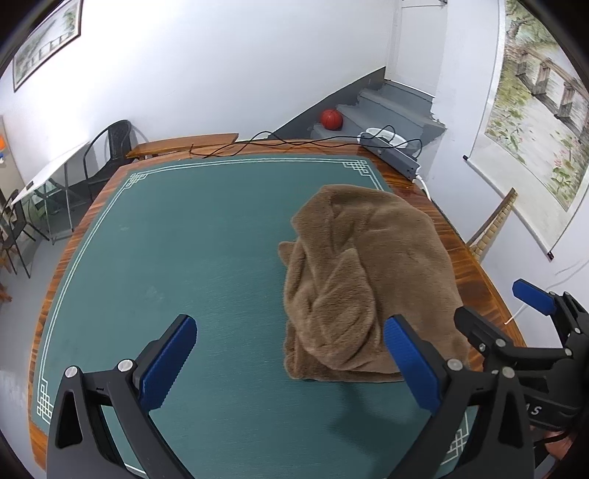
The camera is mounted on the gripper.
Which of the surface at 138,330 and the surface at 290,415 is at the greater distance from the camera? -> the surface at 138,330
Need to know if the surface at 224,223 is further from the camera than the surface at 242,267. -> yes
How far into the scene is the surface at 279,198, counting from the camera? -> 34.7 cm
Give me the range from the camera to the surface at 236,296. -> 23.3 cm
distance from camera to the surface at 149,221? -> 31.3 cm
